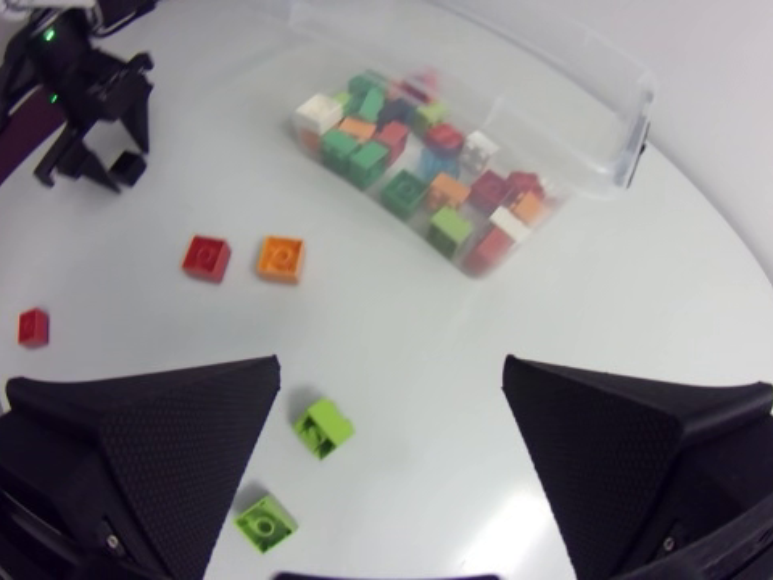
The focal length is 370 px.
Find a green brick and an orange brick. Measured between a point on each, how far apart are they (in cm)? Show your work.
Green brick: pixel (322, 427), depth ≈ 21.3 cm
Orange brick: pixel (279, 263), depth ≈ 27.7 cm
Difference in the image plane ≈ 11.4 cm
Depth difference = 27.7 - 21.3 = 6.4 cm
Straight-line distance = √(difference in the image plane² + depth difference²) = √(11.4² + 6.4²) = 13.1 cm
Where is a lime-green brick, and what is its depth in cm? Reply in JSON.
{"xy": [266, 522], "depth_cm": 19.4}
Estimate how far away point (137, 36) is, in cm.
46.2
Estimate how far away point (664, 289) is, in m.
0.335
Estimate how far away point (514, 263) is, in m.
0.323
